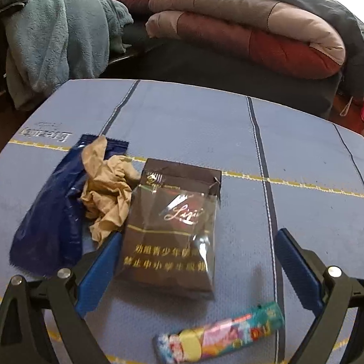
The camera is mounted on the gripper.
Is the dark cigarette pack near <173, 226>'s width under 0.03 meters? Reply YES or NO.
NO.
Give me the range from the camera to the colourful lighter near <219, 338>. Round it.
8 centimeters.
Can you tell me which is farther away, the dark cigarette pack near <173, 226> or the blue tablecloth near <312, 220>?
The blue tablecloth.
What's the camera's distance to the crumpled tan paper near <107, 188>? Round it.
11 centimeters.
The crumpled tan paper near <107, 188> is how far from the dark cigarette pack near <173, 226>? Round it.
5 centimeters.
